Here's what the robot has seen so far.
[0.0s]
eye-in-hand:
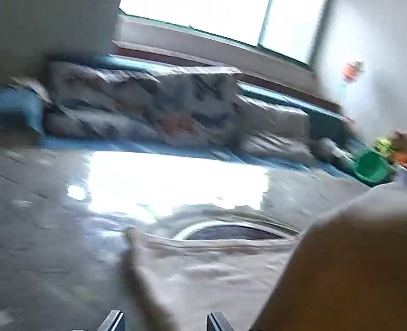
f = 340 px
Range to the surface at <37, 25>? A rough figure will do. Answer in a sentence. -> The distance between the lens and the surface at <37, 25> is 5 ft.
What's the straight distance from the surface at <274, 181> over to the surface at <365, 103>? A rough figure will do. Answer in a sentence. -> As the crow flies, the surface at <274, 181> to the surface at <365, 103> is 8 ft.
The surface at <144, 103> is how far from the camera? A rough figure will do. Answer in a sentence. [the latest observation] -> From the lens, the surface at <144, 103> is about 6 ft away.
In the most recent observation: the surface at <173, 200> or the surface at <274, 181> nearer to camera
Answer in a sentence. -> Weighing the surface at <173, 200> against the surface at <274, 181> for camera distance, the nearer is the surface at <173, 200>.
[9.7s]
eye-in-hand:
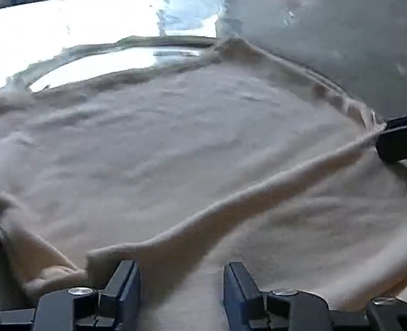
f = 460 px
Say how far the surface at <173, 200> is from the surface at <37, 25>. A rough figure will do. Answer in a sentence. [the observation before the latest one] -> Going straight from the surface at <173, 200> to the surface at <37, 25> covers 6 ft.
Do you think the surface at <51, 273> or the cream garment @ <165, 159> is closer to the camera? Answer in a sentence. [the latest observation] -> For the surface at <51, 273> versus the cream garment @ <165, 159>, closer to the camera is the surface at <51, 273>.
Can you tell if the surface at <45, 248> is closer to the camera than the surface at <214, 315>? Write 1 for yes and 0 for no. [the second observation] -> 0
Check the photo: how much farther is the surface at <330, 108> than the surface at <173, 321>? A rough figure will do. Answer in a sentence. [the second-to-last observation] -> From the camera, the surface at <330, 108> is more distant than the surface at <173, 321> by 8 ft.
